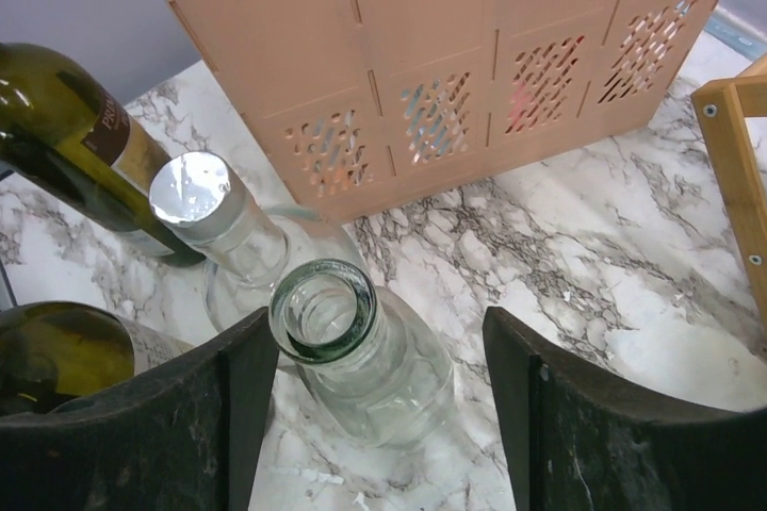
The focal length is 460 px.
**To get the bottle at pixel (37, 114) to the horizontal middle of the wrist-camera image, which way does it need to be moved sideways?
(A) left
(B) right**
(B) right

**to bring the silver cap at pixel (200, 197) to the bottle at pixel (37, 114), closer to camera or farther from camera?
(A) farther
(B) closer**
(A) farther

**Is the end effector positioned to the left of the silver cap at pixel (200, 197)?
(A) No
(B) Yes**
(A) No

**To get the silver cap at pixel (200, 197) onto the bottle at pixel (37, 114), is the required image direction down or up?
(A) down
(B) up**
(B) up

